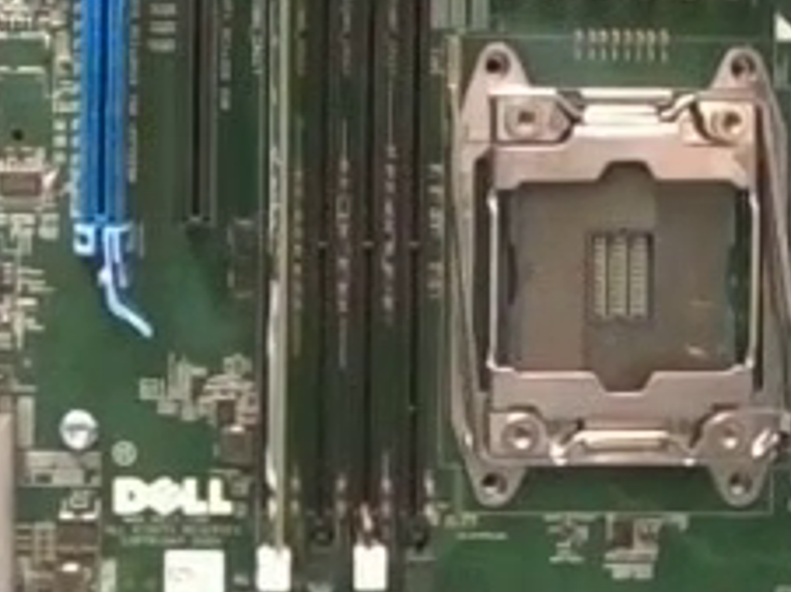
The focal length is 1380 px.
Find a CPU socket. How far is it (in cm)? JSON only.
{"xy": [607, 299], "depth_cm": 31.3}
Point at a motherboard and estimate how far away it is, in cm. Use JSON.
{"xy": [313, 124], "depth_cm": 31.3}
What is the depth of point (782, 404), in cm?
31.4
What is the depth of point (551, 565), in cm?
31.5
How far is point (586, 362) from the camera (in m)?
0.312
